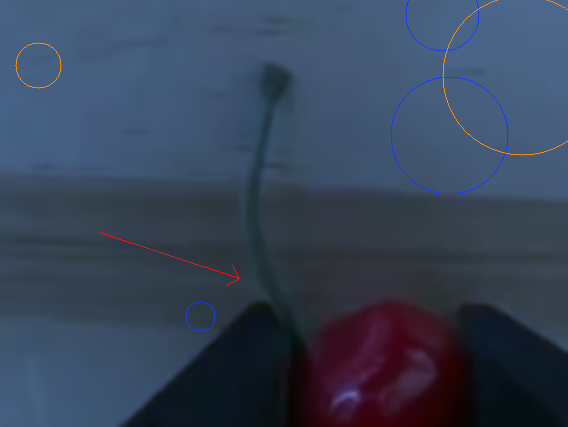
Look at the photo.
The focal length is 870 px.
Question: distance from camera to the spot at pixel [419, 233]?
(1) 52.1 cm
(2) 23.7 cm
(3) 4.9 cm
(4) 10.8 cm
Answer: 4

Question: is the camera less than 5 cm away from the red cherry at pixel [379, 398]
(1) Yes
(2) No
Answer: 2

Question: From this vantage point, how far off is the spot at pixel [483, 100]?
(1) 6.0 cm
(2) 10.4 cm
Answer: 2

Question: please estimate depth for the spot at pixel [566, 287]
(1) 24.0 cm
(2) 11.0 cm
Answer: 2

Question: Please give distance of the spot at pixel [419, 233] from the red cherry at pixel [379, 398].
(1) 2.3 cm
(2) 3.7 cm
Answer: 1

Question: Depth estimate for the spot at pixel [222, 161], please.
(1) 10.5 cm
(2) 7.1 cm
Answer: 1

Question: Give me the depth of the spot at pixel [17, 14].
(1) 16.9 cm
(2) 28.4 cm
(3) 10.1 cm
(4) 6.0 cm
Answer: 3

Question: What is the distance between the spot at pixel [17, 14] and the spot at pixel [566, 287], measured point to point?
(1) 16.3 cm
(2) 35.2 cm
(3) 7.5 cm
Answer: 3

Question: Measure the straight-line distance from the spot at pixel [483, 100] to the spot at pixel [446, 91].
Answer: 0.5 cm

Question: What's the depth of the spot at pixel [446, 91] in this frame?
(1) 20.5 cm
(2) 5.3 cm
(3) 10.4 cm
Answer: 3

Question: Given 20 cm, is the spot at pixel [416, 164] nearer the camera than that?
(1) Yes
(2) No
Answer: 1

